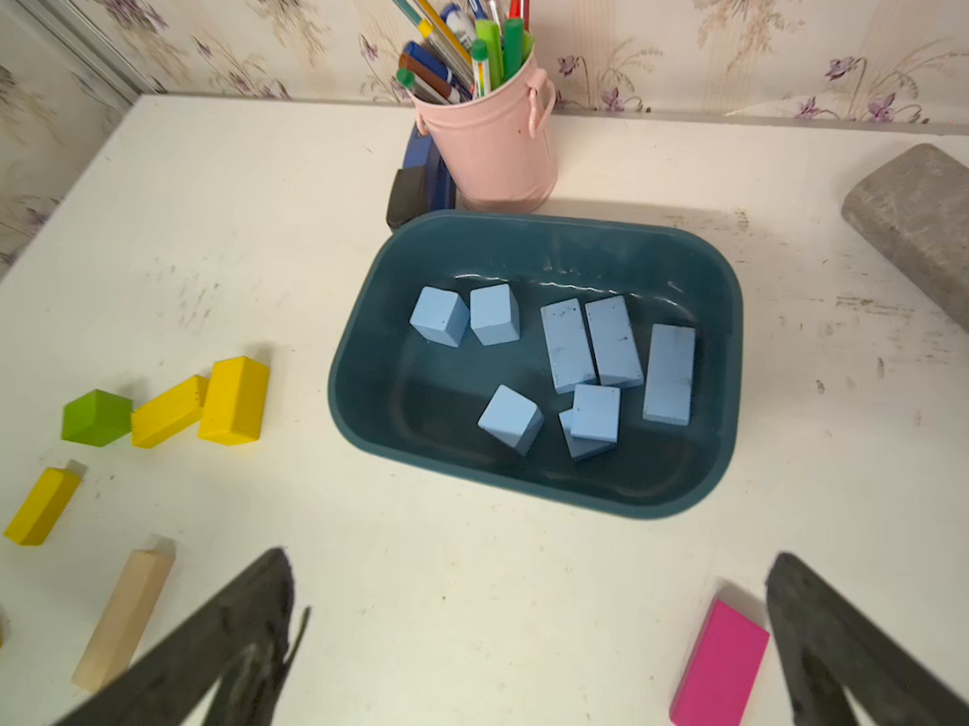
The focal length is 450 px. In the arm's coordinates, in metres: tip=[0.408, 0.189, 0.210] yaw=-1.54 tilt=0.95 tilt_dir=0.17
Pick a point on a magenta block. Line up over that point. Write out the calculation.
Magenta block: at (726, 657)
Spot straight below the gripper: (594, 574)
Gap right in the image ≈ 0.067 m
Gap up in the image ≈ -0.034 m
Image right, in the arm's axes = (cos(yaw), sin(yaw)) = (cos(-1.54), sin(-1.54)) = (0.031, -1.000)
Image up, in the arm's axes = (-sin(yaw), cos(yaw)) = (1.000, 0.031)
Move = gap right * image right + gap up * image up = 0.067 * (0.031, -1.000) + (-0.034) * (1.000, 0.031) = (-0.032, -0.068) m
New position = tip + move = (0.408, 0.189) + (-0.032, -0.068) = (0.376, 0.121) m
Distance to move = sqrt((-0.032)^2 + (-0.068)^2) = 0.075 m
Lined up before moving (within 0.02 m)? 0.075 >= 0.02, so no
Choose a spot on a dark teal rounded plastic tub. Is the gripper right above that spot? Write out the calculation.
Dark teal rounded plastic tub: at (410, 390)
Spot straight below the gripper: (594, 574)
Gap right in the image ≈ -0.133 m
Gap up in the image ≈ 0.115 m
Image right, in the arm's axes = (cos(yaw), sin(yaw)) = (cos(-1.54), sin(-1.54)) = (0.031, -1.000)
Image up, in the arm's axes = (-sin(yaw), cos(yaw)) = (1.000, 0.031)
Move = gap right * image right + gap up * image up = -0.133 * (0.031, -1.000) + 0.115 * (1.000, 0.031) = (0.111, 0.137) m
New position = tip + move = (0.408, 0.189) + (0.111, 0.137) = (0.519, 0.326) m
Distance to move = sqrt(0.111^2 + 0.137^2) = 0.176 m
Lined up (within 0.02 m)? 0.176 >= 0.02, so no
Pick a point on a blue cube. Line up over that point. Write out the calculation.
Blue cube: at (442, 315)
Spot straight below the gripper: (594, 574)
Gap right in the image ≈ -0.100 m
Gap up in the image ≈ 0.157 m
Image right, in the arm's axes = (cos(yaw), sin(yaw)) = (cos(-1.54), sin(-1.54)) = (0.031, -1.000)
Image up, in the arm's axes = (-sin(yaw), cos(yaw)) = (1.000, 0.031)
Move = gap right * image right + gap up * image up = -0.100 * (0.031, -1.000) + 0.157 * (1.000, 0.031) = (0.154, 0.105) m
New position = tip + move = (0.408, 0.189) + (0.154, 0.105) = (0.562, 0.294) m
Distance to move = sqrt(0.154^2 + 0.105^2) = 0.186 m
Lined up before moving (within 0.02 m)? 0.186 >= 0.02, so no
